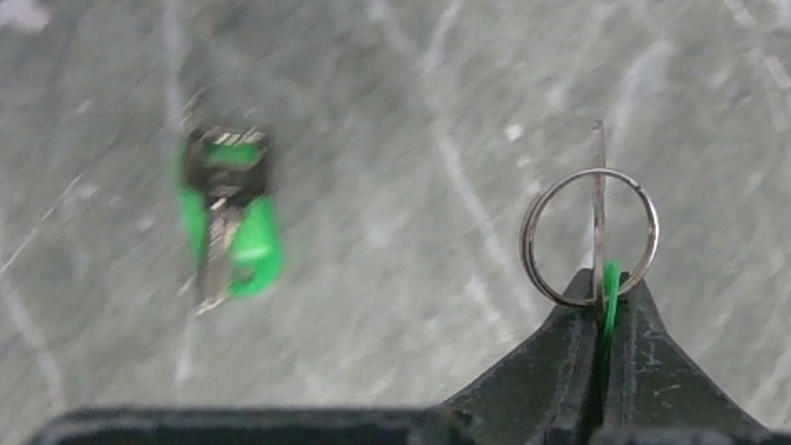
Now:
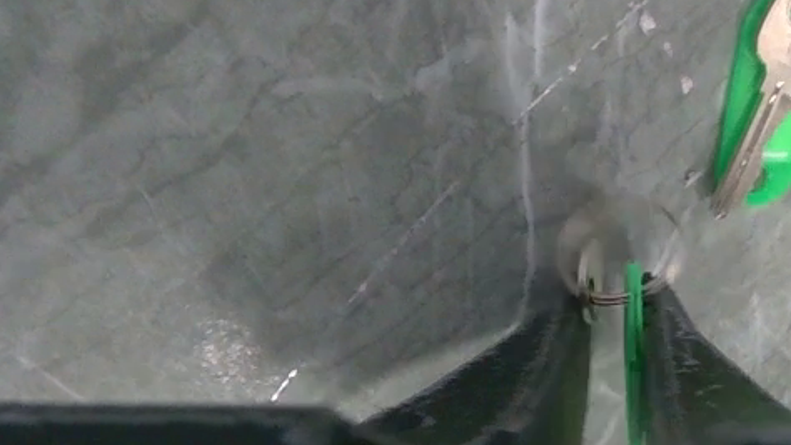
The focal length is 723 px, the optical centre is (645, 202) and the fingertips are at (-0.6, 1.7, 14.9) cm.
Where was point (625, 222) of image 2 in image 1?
[134, 329]
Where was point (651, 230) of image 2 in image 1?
[163, 331]
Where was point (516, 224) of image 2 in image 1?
[26, 350]
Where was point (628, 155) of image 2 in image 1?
[113, 282]
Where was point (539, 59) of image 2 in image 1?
out of view
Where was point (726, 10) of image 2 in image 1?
[158, 165]
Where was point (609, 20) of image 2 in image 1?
[52, 196]
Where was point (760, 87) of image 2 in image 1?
[209, 209]
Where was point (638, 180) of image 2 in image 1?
[132, 297]
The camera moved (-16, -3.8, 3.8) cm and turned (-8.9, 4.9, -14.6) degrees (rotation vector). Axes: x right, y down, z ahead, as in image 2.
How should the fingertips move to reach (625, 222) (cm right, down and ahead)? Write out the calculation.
Same point in image 1: (134, 329)
Lens distortion: small
Without the rotation = (134, 329) rotated by (8.9, -4.9, 14.6) degrees = (34, 72)
Shift in x = 34 - 625 = -591 px
Pixels from centre = 34 - 645 = -611 px
Depth = (focal length · move right - pixels from centre · move ahead) / shift = (723 · (-16) - (-611) · 3.8) / (-591) = (-11568 - (-2321.8)) / (-591) = -9246.2 / (-591) = 15.6 cm
Right of the camera = (x - centre x) · depth / focal length = (625 - 645) · 15.6 / 723 = -0.4 cm
Down from the camera = (y - centre y) · depth / focal length = (222 - 202) · 15.6 / 723 = 0.4 cm
From the fingertips = (right, down, depth) - fingertips = (-0.4, 0.4, 15.6) - (-0.6, 1.7, 14.9) = (0.2, -1.3, 0.7) cm
Between the fingers? no
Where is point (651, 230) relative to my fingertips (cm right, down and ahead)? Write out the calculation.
Same point in image 1: (163, 331)
Lens distortion: small
Without the rotation = (163, 331) rotated by (8.9, -4.9, 14.6) degrees = (66, 82)
Shift in x = 66 - 651 = -585 px
Pixels from centre = 66 - 645 = -579 px
Depth = (focal length · move right - pixels from centre · move ahead) / shift = (723 · (-16) - (-579) · 3.8) / (-585) = (-11568 - (-2200.2)) / (-585) = -9367.8 / (-585) = 16.0 cm
Right of the camera = (x - centre x) · depth / focal length = (651 - 645) · 16.0 / 723 = 0.1 cm
Down from the camera = (y - centre y) · depth / focal length = (230 - 202) · 16.0 / 723 = 0.6 cm
From the fingertips = (right, down, depth) - fingertips = (0.1, 0.6, 16.0) - (-0.6, 1.7, 14.9) = (0.7, -1.1, 1.1) cm
Between the fingers? no
